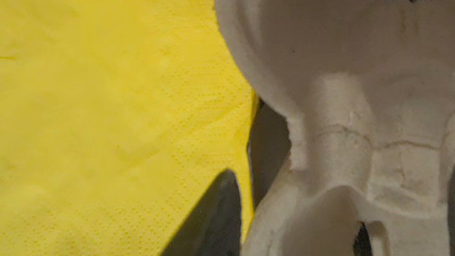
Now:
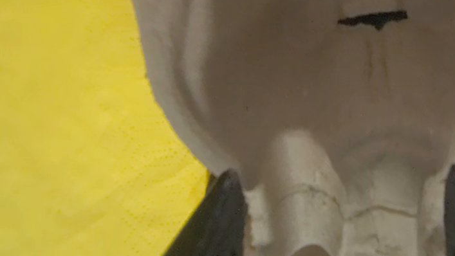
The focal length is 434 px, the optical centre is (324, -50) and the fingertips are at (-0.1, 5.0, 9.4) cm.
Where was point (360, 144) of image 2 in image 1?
[392, 81]
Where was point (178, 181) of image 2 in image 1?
[224, 123]
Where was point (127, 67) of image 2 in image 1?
[186, 16]
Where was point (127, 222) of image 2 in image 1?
[177, 159]
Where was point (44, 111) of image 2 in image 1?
[111, 54]
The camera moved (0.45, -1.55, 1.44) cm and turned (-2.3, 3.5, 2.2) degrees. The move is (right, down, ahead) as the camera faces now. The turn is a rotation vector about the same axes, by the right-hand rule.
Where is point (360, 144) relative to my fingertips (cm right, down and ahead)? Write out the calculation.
Match in image 1: (392, 81)
Lens distortion: small
Corrected for the turn = (392, 81) rotated by (2.3, -3.5, -2.2) degrees = (369, 59)
Shift in y = 59 - 144 = -85 px
Pixels from centre = 59 - (-50) = 109 px
Depth = (focal length * move down - pixels from centre * move ahead) / shift = (434 * (-1.55) - 109 * 1.44) / (-85) = (-672.7 - 156.96) / (-85) = -829.66 / (-85) = 9.8 cm
Right of the camera ≈ 0.8 cm
Down from the camera ≈ 4.1 cm
From the fingertips = (right, down, depth) - fingertips = (0.8, 4.1, 9.8) - (-0.1, 5.0, 9.4) = (0.9, -0.9, 0.4) cm
Between the fingers? maybe
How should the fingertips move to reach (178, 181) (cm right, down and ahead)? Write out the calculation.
Match in image 1: (224, 123)
Lens distortion: small
Corrected for the turn = (224, 123) rotated by (2.3, -3.5, -2.2) degrees = (204, 110)
Shift in y = 110 - 181 = -71 px
Pixels from centre = 110 - (-50) = 160 px
Depth = (focal length * move down - pixels from centre * move ahead) / shift = (434 * (-1.55) - 160 * 1.44) / (-71) = (-672.7 - 230.4) / (-71) = -903.1 / (-71) = 12.7 cm
Right of the camera ≈ -4.3 cm
Down from the camera ≈ 6.3 cm
From the fingertips = (right, down, depth) - fingertips = (-4.3, 6.3, 12.7) - (-0.1, 5.0, 9.4) = (-4.2, 1.3, 3.3) cm
Between the fingers? no
